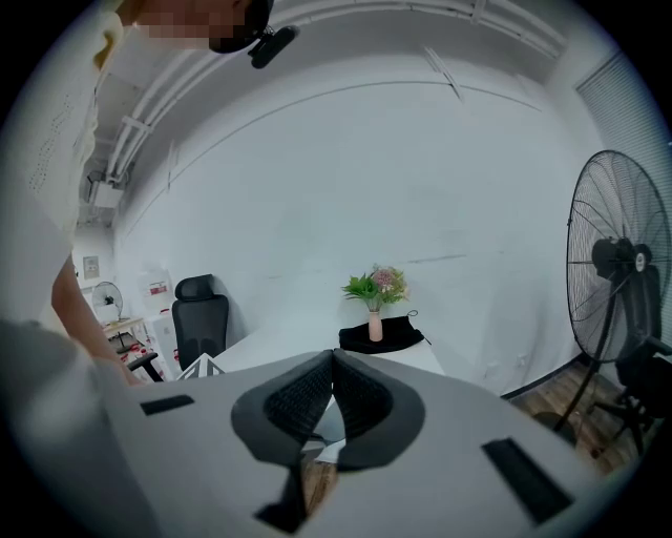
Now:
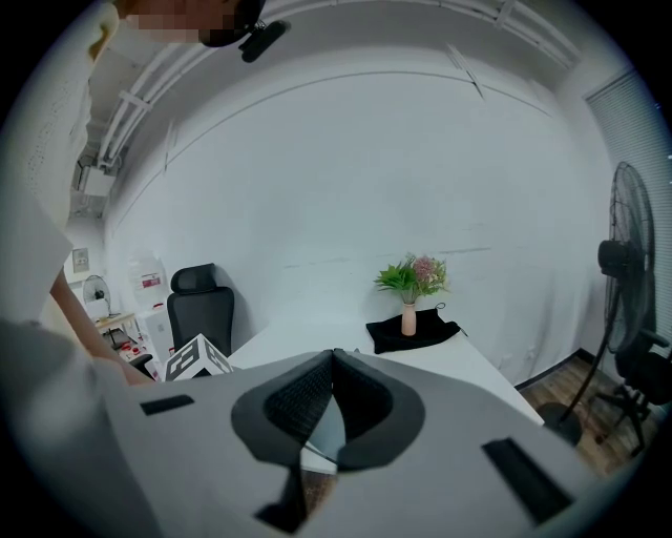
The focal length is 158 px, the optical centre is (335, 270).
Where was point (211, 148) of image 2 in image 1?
[207, 171]
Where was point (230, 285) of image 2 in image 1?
[225, 293]
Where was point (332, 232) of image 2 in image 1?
[307, 247]
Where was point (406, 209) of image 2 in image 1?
[374, 222]
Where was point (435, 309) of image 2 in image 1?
[405, 316]
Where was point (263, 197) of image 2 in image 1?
[250, 216]
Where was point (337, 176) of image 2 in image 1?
[311, 195]
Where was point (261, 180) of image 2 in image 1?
[249, 201]
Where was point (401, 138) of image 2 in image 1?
[370, 153]
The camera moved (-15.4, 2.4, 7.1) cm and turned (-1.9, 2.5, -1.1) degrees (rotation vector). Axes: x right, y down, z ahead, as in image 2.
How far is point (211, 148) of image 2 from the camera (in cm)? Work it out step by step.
In image 1: (207, 171)
Lens distortion: too large to triangulate
Depth by eye ≈ 73.1 cm
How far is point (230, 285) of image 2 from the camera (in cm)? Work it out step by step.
In image 1: (225, 293)
Lens distortion: too large to triangulate
Depth by eye ≈ 81.5 cm
